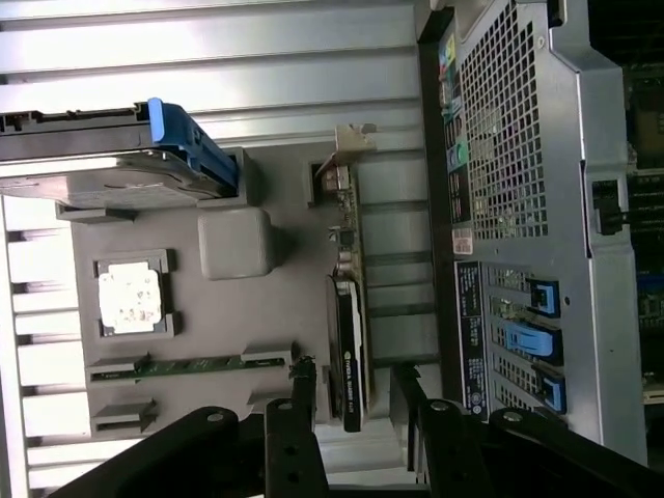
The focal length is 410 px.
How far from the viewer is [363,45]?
1.016ft

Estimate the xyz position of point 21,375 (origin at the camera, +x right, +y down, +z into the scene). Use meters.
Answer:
(-0.240, 0.094, 0.313)

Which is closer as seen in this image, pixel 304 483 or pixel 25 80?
pixel 304 483

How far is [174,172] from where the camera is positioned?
0.185 metres

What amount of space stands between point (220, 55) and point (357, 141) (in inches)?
7.24

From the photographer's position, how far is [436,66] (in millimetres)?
292

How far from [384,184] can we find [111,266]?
208mm

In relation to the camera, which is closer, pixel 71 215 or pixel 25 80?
pixel 71 215

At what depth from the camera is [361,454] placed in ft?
1.042

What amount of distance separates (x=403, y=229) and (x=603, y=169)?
0.174 m

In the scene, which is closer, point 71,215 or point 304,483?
point 304,483

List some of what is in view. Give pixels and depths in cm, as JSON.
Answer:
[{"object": "gpu", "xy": [348, 323], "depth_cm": 23.3}, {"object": "metal bracket", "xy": [348, 145], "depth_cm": 18.8}, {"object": "grey holder tray", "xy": [240, 312], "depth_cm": 30.7}]

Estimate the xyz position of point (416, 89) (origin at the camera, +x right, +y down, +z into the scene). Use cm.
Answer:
(6.5, -12.6, 31.1)

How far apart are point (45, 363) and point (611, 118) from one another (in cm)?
38.7

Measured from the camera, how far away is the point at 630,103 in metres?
0.295

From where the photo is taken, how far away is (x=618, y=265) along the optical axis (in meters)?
0.147

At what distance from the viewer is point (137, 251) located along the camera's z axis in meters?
0.293

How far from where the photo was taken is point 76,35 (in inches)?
12.12
